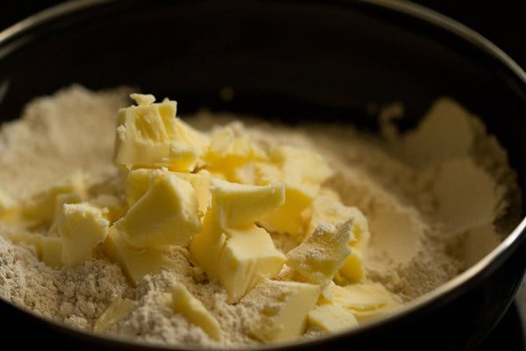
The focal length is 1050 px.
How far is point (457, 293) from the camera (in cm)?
28.1
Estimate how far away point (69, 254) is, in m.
0.32
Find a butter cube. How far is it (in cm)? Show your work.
Pixel: (236, 255)
Opposite edges: (193, 239), (278, 272)
Size in the image = sqrt((278 - 193)**2 + (272 - 239)**2) = 91 px
Actual size ~ 2.7 cm
Distance from the camera = focal length * actual size / size in the image = 1050 * 2.7 / 91 = 31.2 cm
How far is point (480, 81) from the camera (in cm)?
39.5
